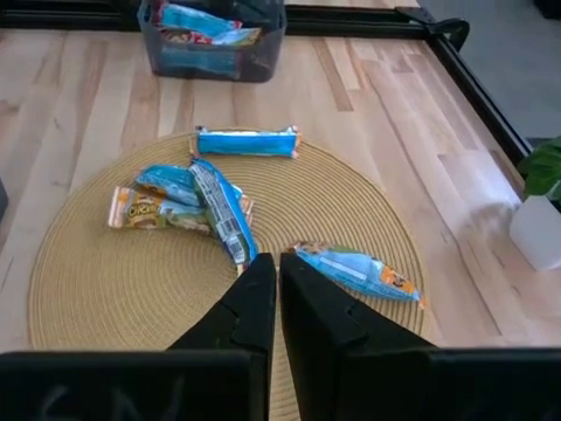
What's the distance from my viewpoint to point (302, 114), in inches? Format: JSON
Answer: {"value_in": 20.2}
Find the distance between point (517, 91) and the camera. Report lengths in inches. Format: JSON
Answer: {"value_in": 88.7}
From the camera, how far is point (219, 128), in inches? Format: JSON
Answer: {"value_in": 18.6}
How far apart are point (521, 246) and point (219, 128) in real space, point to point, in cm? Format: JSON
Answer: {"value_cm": 36.1}
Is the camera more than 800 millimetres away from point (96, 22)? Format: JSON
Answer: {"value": false}
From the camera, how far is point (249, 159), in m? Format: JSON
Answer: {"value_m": 0.441}
